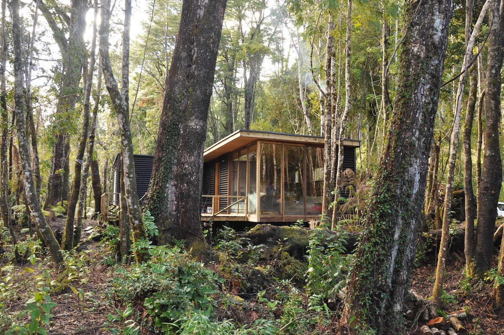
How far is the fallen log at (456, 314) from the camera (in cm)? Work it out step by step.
Edge pixels: (447, 317), (466, 312)
Physical span ~ 31.9 cm
Span in the image = sqrt((466 - 447)**2 + (317 - 312)**2) = 20 px
Focal length ~ 360 px
Distance from the camera = focal length * physical span / span in the image = 360 * 31.9 / 20 = 574.2 cm
